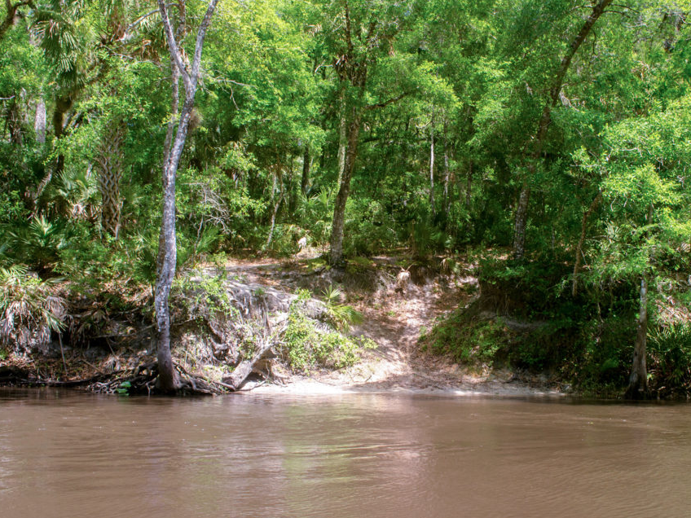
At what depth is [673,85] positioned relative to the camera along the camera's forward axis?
40.4ft

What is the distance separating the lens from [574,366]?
12665 millimetres

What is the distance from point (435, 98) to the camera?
1518cm

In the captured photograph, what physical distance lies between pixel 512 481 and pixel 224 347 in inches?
327

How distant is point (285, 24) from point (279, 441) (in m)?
10.4

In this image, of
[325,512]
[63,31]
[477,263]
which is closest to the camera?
[325,512]

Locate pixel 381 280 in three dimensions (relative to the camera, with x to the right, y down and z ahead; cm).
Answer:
(108, 64, 1700)

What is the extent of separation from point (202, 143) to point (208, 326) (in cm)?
643

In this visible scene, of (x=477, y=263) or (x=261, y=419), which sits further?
(x=477, y=263)

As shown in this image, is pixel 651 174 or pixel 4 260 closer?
pixel 651 174

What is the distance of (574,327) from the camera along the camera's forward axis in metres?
13.0

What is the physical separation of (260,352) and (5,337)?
16.4ft

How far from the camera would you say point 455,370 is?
44.5 feet

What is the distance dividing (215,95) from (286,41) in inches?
124

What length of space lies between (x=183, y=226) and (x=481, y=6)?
10.5 metres

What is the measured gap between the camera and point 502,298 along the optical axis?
1458cm

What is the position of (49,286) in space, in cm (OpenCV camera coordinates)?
(-616, 57, 1225)

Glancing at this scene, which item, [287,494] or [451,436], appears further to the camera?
[451,436]

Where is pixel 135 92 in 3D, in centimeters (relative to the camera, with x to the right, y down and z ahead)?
(-471, -375, 1318)

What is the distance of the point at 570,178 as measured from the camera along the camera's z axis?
1276cm

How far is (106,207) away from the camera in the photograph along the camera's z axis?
13.8m

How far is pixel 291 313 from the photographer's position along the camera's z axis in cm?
1268

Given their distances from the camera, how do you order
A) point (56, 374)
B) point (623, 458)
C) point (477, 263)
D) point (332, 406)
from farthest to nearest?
point (477, 263)
point (56, 374)
point (332, 406)
point (623, 458)
